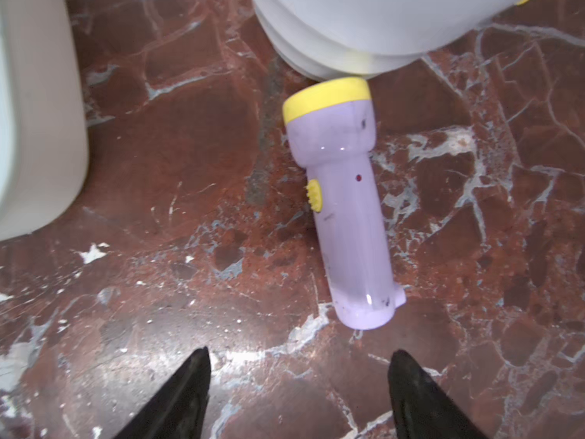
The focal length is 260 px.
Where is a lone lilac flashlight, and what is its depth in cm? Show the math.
Position in the image: (345, 218)
Opposite edges: (322, 82), (371, 328)
Size in the image = √((371 − 322)² + (328 − 82)²) = 251 px
Physical size ≈ 12.1 cm
Depth = focal length × physical size ÷ size in the image = 260 × 12.1 ÷ 251 = 12.5 cm
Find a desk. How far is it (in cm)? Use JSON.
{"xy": [175, 158], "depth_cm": 15.2}
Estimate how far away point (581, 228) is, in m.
0.200
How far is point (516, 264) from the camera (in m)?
0.193
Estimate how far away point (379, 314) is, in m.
0.141
